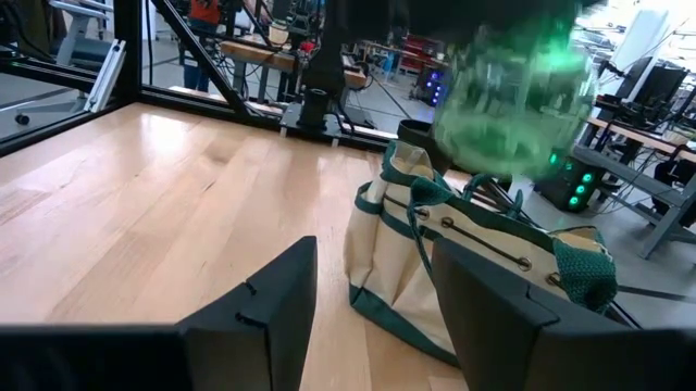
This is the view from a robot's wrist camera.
Question: What's the along-axis gap between the gripper tips and the bag at (409,212)? Round it.
Answer: About 6 inches.

Question: Left or right of the gripper: the bag at (409,212)?
Answer: The bag at (409,212)? right.

